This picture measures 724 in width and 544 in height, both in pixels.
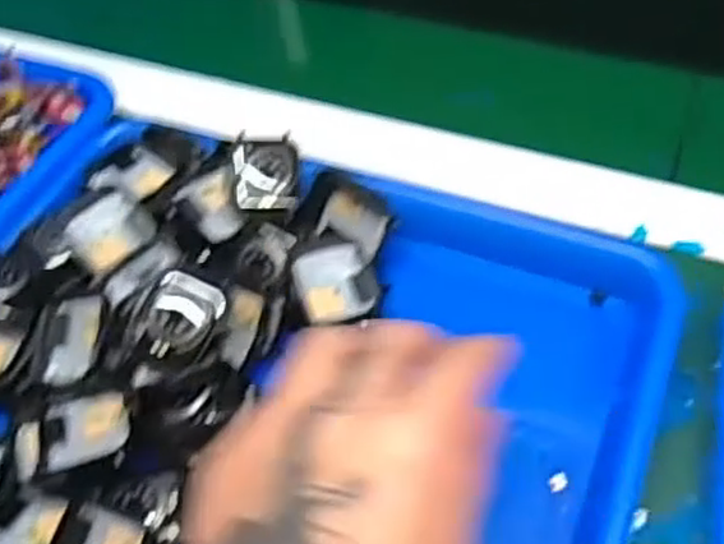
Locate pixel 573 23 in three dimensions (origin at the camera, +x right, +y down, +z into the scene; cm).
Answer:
(20.7, -24.2, 78.8)

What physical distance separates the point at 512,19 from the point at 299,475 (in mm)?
692

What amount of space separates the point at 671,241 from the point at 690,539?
14.7 cm

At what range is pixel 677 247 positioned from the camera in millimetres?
423

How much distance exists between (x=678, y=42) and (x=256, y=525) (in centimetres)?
57.5

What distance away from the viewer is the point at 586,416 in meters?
0.380

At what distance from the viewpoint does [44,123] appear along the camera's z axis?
0.515 meters

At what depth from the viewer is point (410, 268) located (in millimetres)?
428

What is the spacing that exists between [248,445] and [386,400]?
0.144 feet

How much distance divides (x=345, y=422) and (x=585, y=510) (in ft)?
0.472

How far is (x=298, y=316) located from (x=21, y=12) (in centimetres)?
37.9

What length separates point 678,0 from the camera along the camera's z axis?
25.99 inches

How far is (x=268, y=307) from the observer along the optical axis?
0.410m

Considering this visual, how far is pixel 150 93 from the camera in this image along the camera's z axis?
1.725 feet

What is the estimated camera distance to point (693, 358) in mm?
392

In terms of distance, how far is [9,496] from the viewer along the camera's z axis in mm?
395

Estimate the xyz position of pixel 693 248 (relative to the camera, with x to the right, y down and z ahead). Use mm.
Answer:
(169, -12, 420)

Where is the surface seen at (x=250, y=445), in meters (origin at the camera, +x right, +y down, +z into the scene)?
(-0.032, 0.051, 0.275)
